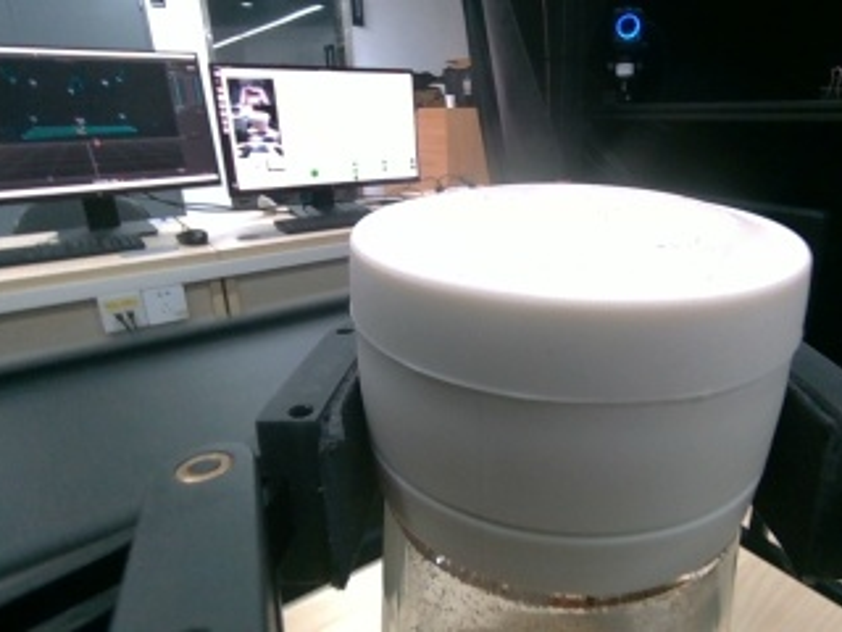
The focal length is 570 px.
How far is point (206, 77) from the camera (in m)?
1.567
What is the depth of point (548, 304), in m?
0.055
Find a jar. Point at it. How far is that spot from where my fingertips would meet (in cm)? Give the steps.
Where the fingertips would meet: at (545, 355), depth ≈ 11.4 cm
Jar: at (577, 406), depth ≈ 5.8 cm
Ahead = object depth - fingertip depth = 5.8 - 11.4 = -5.6 cm
Right of the fingertips ≈ -0.1 cm
Down from the fingertips ≈ 0.2 cm
Total distance = √(ahead² + right² + down²) = √((-5.6)² + (-0.1)² + 0.2²) = 5.6 cm
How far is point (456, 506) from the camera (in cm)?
6.7
